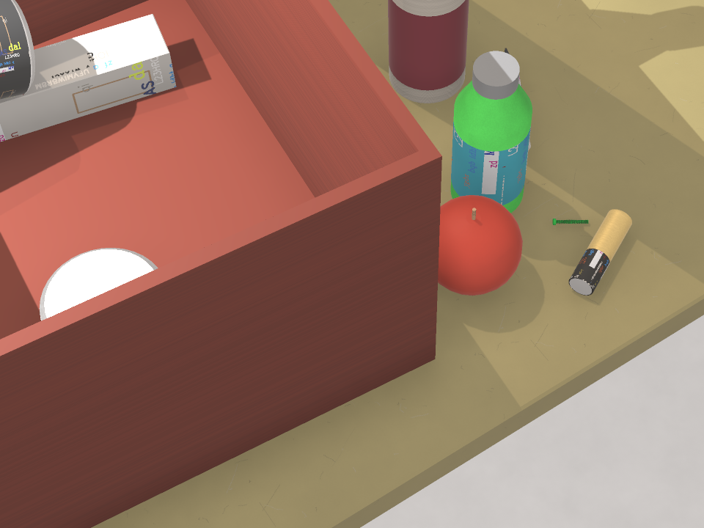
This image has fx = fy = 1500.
Q1. Length of the straight line joining the battery seen at [600, 252] and the bolt seen at [570, 221]?
A1. 4.3 cm.

Q2. Point [136, 213] and the bottle seen at [491, 133]: distance?
A2. 26.4 cm.

Q3. Work out how far point [66, 306] is from point [301, 75].
A3. 21.6 cm.

Q4. Tell me how far into the scene point [301, 75] sits, measured from the camera.
A4. 96.4 cm.

Q5. Between point [596, 372] and point [262, 114], what's the distance?
A5. 31.1 cm.

Q6. How far is the bolt seen at [570, 221] from where the picture was taken?
A6. 105.0 cm.

Q7. Let me know the depth of the battery seen at [600, 252].
A7. 101.6 cm.

Q8. Can you estimate how far point [617, 317] is from point [641, 342]?
A8. 2.3 cm.

